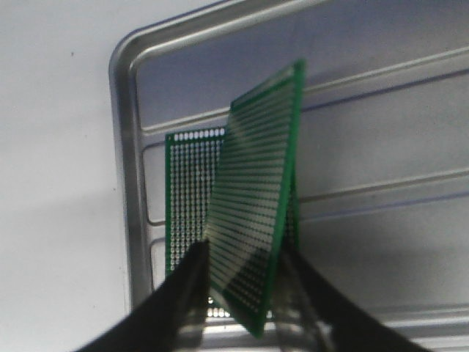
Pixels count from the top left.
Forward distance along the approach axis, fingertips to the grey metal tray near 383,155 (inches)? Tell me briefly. 1.5 inches forward.
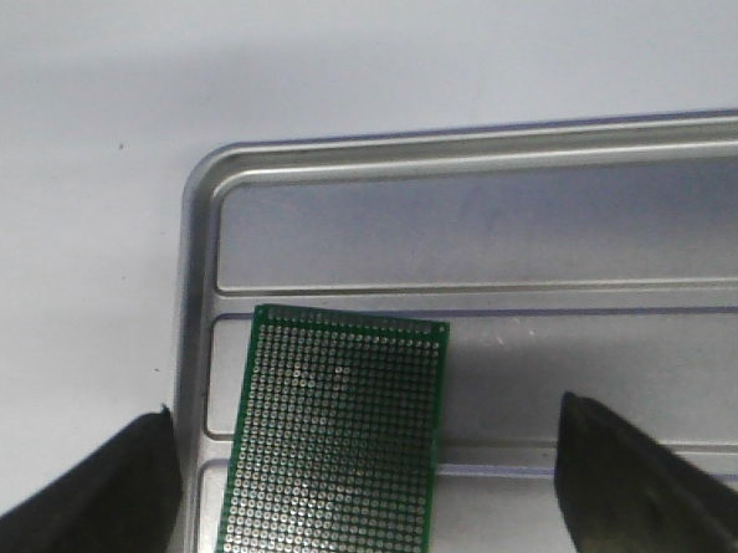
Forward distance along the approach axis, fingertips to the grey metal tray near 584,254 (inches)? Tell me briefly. 2.9 inches forward.
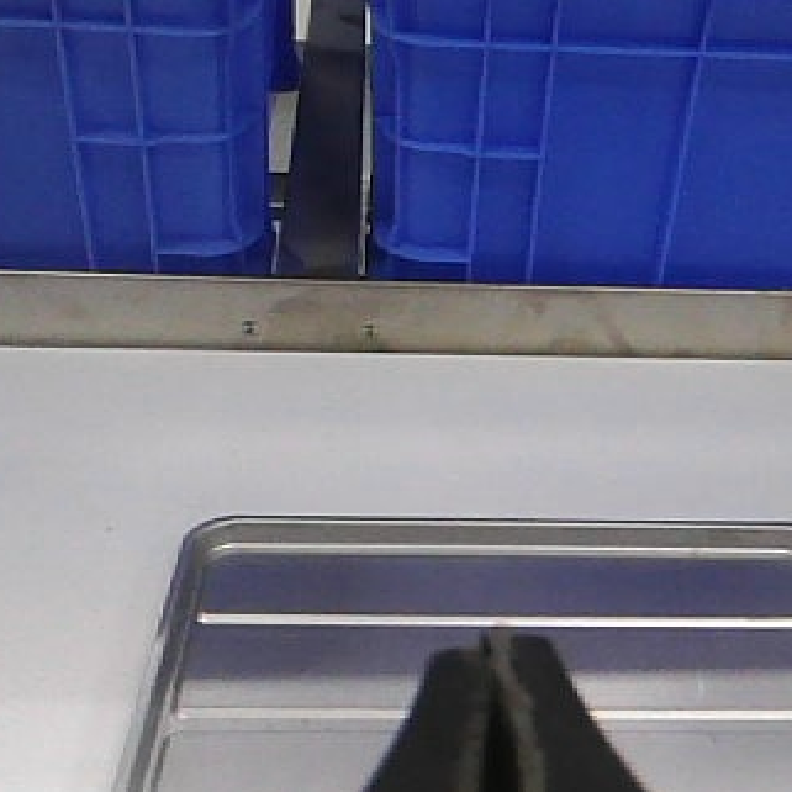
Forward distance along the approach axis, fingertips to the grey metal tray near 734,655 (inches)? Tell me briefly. 9.6 inches forward.
